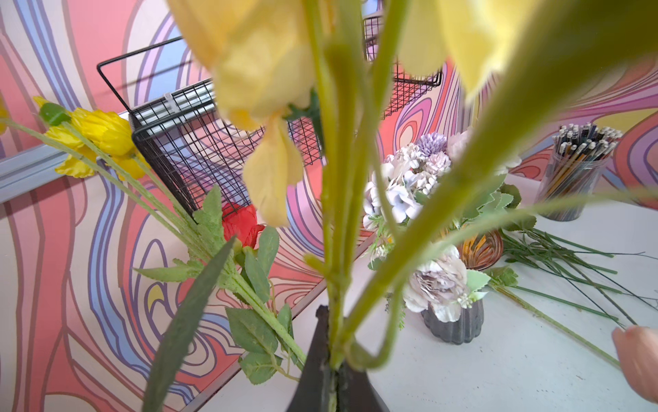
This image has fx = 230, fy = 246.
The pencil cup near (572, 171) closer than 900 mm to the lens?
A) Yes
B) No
A
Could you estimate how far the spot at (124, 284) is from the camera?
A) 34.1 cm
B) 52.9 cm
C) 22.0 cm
A
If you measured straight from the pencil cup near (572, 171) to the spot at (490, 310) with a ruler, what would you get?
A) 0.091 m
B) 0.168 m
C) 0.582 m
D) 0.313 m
D
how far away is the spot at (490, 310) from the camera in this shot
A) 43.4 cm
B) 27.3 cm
A
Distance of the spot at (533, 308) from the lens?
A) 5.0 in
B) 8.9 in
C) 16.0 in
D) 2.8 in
C
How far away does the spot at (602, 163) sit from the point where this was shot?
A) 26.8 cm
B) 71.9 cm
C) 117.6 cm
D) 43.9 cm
D
